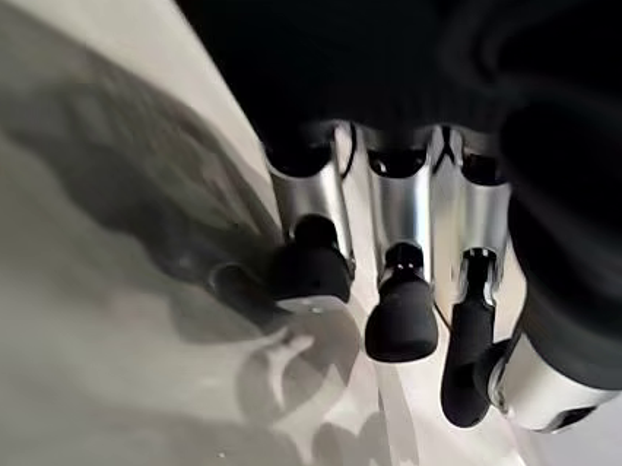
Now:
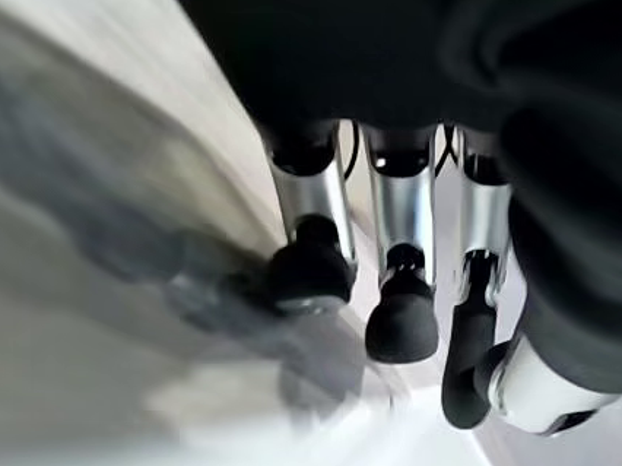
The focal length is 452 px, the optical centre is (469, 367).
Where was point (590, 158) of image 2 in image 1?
on the gripper
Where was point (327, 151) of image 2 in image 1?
on the gripper
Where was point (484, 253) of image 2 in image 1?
on the gripper
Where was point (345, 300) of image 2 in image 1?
on the gripper
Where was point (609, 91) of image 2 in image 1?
on the gripper
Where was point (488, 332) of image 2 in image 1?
on the gripper
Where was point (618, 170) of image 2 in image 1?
on the gripper
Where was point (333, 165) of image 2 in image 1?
on the gripper
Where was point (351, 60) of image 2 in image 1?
on the gripper
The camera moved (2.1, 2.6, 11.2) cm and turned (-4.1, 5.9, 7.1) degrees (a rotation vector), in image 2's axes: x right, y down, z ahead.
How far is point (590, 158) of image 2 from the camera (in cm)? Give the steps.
Match in image 1: it moves with the camera, so can't triangulate
Depth ~ 5.5 cm
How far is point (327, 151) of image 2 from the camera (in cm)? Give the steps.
Match in image 1: it moves with the camera, so can't triangulate
Depth ~ 10.2 cm
